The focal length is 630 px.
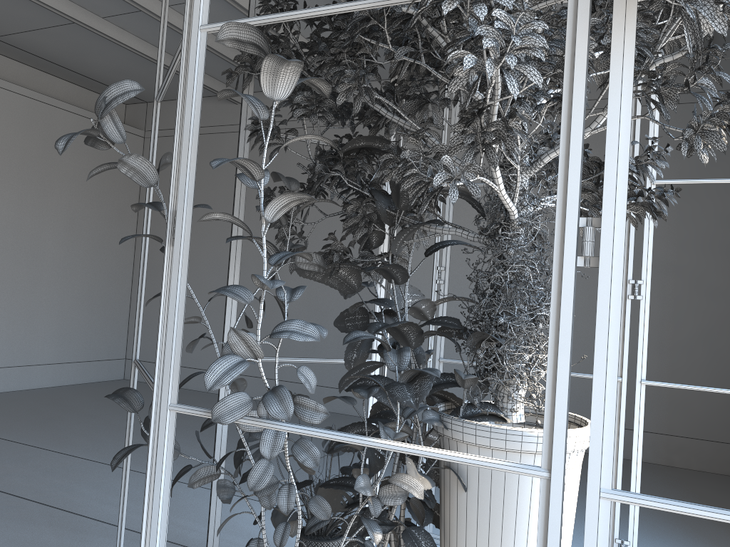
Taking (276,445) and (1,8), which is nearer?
(276,445)

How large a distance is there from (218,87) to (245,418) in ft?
25.2

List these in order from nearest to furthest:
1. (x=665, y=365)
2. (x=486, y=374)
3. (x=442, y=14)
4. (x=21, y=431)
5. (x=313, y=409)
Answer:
(x=313, y=409) → (x=442, y=14) → (x=486, y=374) → (x=21, y=431) → (x=665, y=365)

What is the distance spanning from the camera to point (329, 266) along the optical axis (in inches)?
101

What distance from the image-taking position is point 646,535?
14.2 feet

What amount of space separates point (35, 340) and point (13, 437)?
2.86 meters

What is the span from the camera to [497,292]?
2.33 m

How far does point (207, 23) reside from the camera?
6.13 feet

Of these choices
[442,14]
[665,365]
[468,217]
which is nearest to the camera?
[442,14]

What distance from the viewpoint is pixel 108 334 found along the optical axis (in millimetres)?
9414

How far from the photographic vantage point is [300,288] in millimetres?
1802

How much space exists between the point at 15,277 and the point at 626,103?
836 cm

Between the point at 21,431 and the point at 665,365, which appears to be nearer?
the point at 21,431

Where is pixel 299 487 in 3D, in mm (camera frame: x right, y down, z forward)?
(-279, 915, 2701)

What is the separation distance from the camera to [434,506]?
7.60ft

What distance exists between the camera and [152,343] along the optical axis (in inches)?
375

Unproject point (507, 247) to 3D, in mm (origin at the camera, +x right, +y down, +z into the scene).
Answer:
(525, -96, 2336)

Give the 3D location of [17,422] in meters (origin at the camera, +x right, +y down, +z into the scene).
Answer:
(-3.52, 1.51, 6.40)

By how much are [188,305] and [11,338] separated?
2309 millimetres

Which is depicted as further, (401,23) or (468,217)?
(468,217)

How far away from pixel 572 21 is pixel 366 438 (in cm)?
109

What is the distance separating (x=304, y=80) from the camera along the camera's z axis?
1.61 m

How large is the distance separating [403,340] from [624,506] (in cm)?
348
